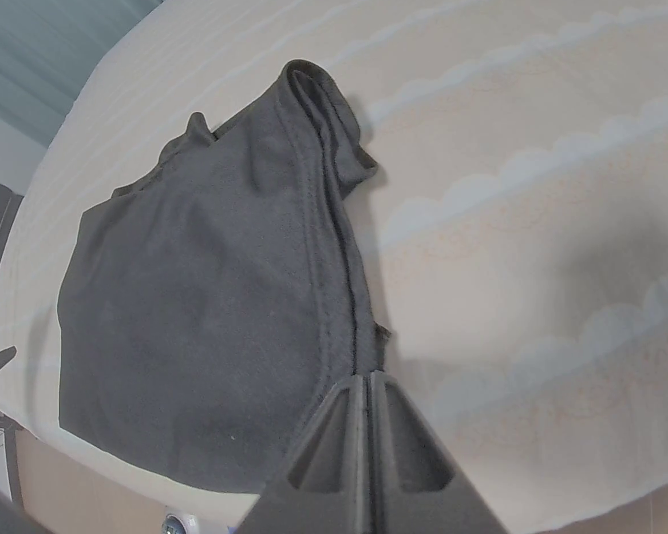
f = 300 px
* **depth at the spot at (569,135):** 10.4 centimetres
* **camera-nearest of the spot at (513,60) and the spot at (177,132):** the spot at (513,60)
* **distance camera to the spot at (352,291):** 11.8 centimetres
* **camera-to-spot at (456,42) distance:** 14.6 centimetres
* **closer one (the spot at (534,379), the spot at (348,184)):** the spot at (534,379)
* **est. distance the spot at (534,379) to the spot at (348,184):** 11.3 centimetres
